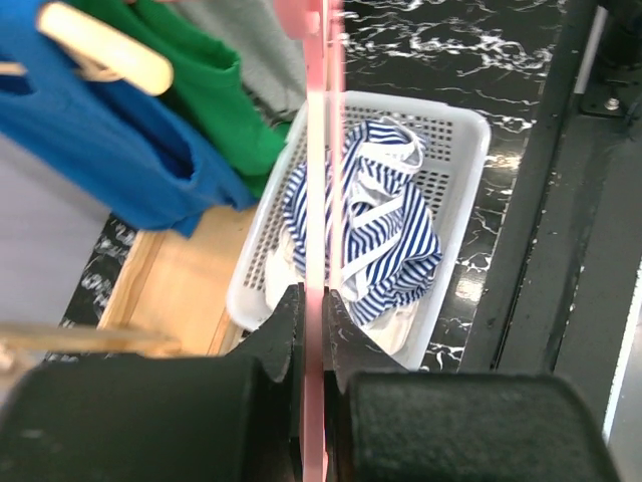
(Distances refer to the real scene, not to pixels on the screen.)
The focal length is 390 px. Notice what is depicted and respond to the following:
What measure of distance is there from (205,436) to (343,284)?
1.370 ft

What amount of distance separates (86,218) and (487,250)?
0.713m

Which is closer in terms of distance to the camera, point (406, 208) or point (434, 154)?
point (406, 208)

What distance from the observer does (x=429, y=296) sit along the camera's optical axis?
44.7 cm

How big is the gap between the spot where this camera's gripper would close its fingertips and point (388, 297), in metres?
0.365

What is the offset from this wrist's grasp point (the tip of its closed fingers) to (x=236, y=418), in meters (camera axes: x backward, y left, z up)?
(0.109, 0.007, 0.001)

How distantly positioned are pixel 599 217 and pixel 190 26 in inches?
20.53

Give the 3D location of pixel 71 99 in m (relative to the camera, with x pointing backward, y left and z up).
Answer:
(-0.316, 0.205, 0.118)

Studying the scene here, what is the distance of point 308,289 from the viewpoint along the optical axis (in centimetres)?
12.7

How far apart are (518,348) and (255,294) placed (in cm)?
35.1

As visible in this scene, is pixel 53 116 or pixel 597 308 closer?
pixel 53 116

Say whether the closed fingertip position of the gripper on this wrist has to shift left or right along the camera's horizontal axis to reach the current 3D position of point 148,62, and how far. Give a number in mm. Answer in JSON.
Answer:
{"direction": "left", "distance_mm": 119}

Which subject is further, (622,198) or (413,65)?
(413,65)

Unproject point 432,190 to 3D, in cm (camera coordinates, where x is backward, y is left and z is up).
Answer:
(-57.2, -16.2, 8.0)

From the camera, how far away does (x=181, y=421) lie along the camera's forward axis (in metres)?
0.035

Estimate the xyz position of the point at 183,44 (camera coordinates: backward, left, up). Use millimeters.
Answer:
(-356, 128, 184)

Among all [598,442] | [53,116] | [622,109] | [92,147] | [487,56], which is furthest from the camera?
[487,56]

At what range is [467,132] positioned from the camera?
489 mm

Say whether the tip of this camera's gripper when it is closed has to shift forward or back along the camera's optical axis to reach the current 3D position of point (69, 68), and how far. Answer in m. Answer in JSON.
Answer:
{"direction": "forward", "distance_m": 0.127}

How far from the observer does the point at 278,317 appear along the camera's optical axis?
0.107 m

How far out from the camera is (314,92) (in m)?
0.138

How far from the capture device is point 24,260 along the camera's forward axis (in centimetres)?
66.1

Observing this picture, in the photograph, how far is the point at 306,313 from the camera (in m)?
0.123

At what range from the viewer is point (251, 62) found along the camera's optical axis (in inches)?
22.44

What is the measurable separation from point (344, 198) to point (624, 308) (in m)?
0.360

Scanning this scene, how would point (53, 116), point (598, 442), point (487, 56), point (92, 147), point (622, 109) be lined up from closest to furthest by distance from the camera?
point (598, 442) → point (53, 116) → point (92, 147) → point (622, 109) → point (487, 56)

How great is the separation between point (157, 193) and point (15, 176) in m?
0.253
